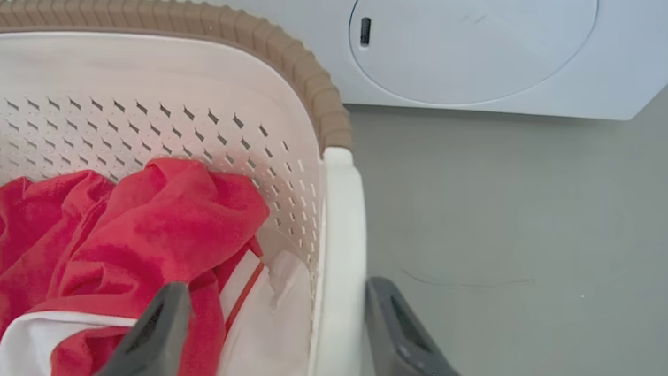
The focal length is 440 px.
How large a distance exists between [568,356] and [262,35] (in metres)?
0.21

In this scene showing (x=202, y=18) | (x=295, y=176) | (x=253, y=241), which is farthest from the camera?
(x=253, y=241)

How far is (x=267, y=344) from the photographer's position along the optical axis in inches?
8.12

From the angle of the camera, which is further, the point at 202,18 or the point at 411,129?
the point at 411,129

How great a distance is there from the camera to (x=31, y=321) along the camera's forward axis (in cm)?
15.5

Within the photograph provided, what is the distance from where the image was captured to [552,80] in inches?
9.56

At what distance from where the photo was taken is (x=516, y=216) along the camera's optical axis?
263 mm

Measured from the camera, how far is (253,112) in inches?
6.84

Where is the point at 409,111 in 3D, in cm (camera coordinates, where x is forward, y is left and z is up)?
(29.4, -4.8, 4.8)

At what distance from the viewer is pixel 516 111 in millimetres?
273

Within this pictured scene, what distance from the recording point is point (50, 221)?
25.5 cm

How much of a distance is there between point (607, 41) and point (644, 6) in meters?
0.02

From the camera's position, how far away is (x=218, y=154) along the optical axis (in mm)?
210

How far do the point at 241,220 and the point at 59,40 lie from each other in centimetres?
10.8

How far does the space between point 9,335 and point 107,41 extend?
0.13 metres

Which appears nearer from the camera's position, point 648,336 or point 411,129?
point 648,336

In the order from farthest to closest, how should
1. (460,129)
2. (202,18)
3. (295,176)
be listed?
(460,129)
(295,176)
(202,18)

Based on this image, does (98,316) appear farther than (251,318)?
No

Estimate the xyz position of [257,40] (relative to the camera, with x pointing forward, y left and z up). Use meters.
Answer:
(0.140, 0.025, 0.047)

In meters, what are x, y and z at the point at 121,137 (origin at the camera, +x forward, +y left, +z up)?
(0.219, 0.113, 0.027)

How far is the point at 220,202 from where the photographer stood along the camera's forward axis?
0.672 ft

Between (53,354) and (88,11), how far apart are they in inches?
5.25

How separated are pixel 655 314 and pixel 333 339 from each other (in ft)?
0.72
